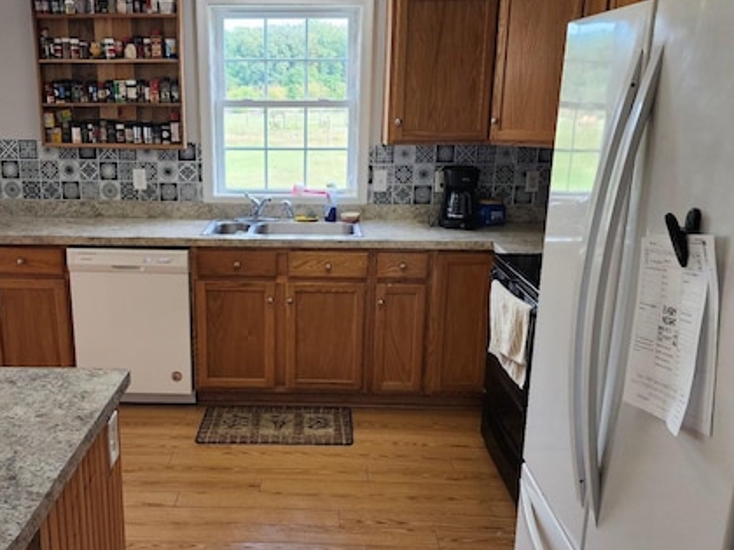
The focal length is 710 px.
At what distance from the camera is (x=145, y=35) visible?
12.1ft

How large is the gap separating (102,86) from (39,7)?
48cm

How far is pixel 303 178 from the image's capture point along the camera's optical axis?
408cm

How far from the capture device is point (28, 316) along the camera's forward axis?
136 inches

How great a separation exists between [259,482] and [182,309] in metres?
1.00

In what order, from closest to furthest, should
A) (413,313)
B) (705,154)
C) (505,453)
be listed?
(705,154), (505,453), (413,313)

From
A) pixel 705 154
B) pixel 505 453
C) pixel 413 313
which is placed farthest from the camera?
pixel 413 313

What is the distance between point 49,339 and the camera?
3501 millimetres

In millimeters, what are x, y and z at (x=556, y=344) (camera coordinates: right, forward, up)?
(416, 1634, -157)

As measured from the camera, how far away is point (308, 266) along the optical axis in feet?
11.4

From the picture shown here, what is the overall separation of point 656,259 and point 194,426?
2689 millimetres

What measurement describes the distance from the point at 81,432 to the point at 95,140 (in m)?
2.78

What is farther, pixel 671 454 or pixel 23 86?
pixel 23 86

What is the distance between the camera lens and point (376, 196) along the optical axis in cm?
403

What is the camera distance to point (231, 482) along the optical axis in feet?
9.52

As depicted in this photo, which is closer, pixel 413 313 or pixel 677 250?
pixel 677 250

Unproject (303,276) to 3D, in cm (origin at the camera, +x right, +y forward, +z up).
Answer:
(-32, 350, -1)

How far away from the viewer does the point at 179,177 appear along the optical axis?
155 inches

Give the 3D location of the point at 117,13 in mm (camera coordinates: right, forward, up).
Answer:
(-1273, 3608, 1339)

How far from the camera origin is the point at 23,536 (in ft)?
3.25

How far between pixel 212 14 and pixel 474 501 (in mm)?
2768

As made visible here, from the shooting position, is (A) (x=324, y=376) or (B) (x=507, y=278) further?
(A) (x=324, y=376)

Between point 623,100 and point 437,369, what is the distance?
249 cm
